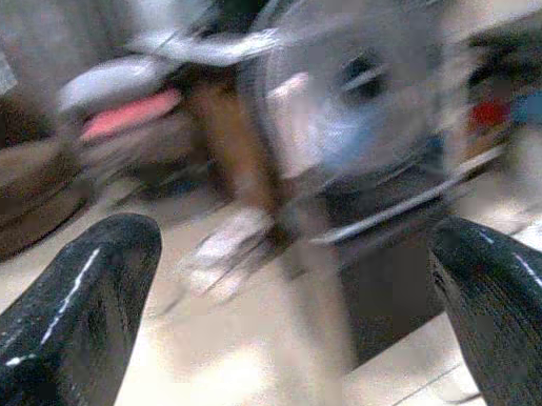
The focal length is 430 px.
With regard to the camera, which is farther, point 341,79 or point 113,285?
point 341,79

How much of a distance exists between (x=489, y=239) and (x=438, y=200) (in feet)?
3.241

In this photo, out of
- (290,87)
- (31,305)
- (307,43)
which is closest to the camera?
(31,305)

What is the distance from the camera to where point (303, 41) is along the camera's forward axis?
900mm

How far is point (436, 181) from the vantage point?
1058 mm

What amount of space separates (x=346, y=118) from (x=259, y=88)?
0.197 metres

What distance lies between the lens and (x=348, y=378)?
102.5cm

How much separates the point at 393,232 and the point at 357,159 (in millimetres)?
181

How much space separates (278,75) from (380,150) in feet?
0.930

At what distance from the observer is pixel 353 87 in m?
0.894

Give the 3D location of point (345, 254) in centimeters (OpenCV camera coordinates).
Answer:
(16.1, 11.0, 93.0)

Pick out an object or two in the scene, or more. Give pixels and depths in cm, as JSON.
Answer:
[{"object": "fan", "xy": [348, 103], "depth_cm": 91.2}]

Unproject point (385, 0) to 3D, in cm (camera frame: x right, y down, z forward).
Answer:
(25.1, -44.5, 93.3)

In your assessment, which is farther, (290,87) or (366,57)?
(366,57)

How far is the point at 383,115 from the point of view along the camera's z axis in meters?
0.936

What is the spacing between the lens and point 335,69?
2.967 ft

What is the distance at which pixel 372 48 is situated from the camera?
0.920m

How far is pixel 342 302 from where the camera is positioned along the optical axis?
3.077 ft
